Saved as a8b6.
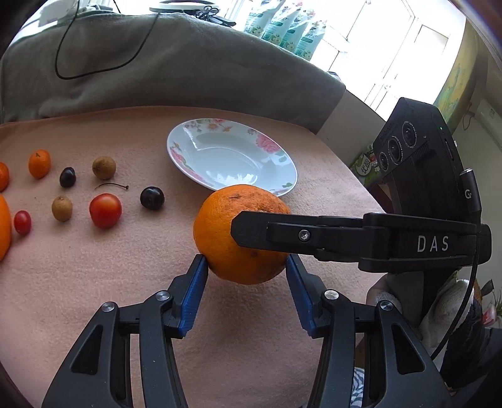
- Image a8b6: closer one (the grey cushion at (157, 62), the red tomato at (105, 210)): red tomato
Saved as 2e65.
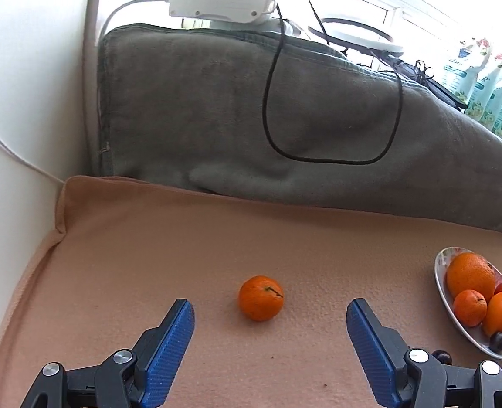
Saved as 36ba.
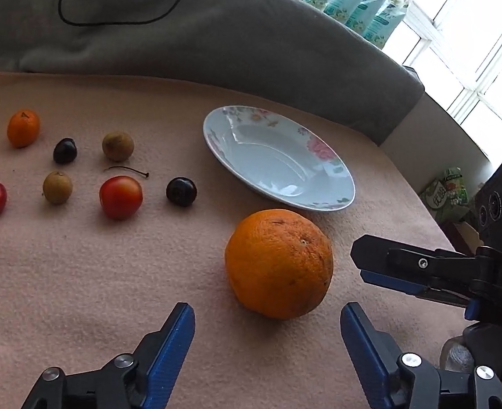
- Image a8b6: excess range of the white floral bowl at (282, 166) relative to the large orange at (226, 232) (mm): 166
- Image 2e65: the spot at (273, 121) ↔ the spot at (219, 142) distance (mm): 65
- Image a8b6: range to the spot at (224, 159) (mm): 269
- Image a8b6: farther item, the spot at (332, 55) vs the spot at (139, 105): spot at (332, 55)
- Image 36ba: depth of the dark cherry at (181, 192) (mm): 207
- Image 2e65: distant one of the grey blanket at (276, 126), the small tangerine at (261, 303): grey blanket
